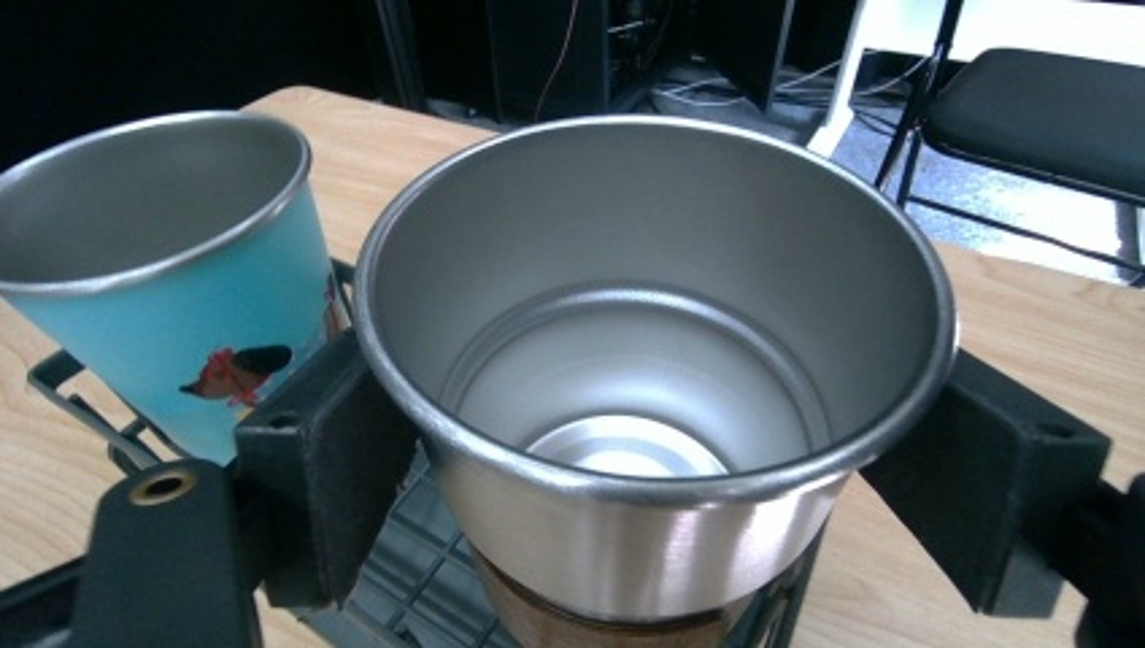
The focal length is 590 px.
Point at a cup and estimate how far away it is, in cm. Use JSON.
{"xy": [106, 206], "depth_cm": 17.7}
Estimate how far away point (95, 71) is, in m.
0.979
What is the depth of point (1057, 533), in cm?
6.6
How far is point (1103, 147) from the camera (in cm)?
76.8
